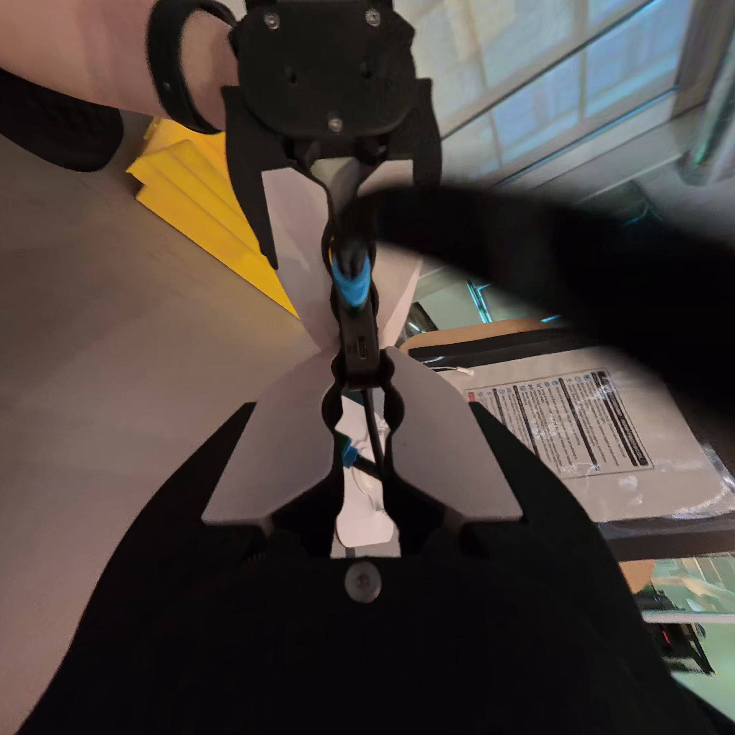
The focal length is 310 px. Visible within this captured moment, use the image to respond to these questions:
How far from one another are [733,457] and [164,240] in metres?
0.66

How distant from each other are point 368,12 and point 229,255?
301mm

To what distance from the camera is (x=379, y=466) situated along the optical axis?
0.16 meters

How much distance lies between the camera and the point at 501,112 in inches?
100.82

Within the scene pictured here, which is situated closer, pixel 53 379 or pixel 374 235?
pixel 374 235

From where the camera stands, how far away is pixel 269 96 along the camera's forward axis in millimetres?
124

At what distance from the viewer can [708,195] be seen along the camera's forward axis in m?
2.41

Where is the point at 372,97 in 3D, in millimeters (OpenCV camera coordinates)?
(2, -112, 128)

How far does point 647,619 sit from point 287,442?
4.09 m

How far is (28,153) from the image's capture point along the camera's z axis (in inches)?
9.72

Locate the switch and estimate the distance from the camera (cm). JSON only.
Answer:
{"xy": [360, 342], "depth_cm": 11.7}

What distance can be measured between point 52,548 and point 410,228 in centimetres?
27.9

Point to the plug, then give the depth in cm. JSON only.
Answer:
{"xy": [350, 282], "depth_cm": 10.3}

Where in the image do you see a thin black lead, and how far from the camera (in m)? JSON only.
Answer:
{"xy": [374, 429], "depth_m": 0.154}

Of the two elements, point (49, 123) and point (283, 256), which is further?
point (49, 123)

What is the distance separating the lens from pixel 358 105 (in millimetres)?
128

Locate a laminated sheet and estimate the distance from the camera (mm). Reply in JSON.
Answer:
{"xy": [557, 429], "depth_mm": 379}

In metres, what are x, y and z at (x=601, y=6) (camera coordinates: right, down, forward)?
(1.582, -2.434, 2.080)

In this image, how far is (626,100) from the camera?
2.57 meters

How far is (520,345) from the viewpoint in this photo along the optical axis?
44.0cm

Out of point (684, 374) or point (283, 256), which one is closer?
point (684, 374)
